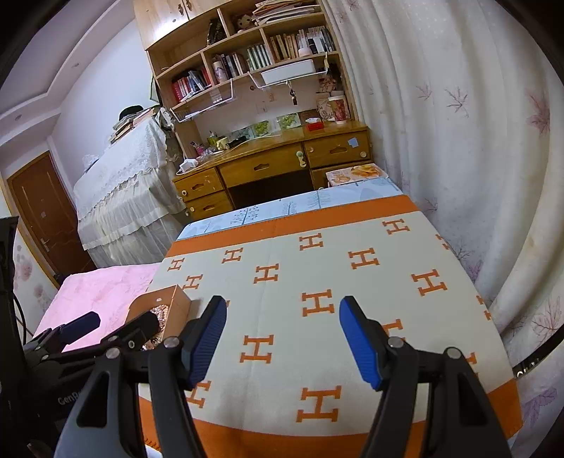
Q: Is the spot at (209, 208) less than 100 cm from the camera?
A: No
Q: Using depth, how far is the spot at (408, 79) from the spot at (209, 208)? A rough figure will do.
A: Looks like 126 cm.
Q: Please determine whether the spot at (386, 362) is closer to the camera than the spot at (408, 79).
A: Yes
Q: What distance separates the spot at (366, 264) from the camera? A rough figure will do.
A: Its depth is about 34 cm.
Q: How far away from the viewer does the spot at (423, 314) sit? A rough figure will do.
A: 23 cm or so.
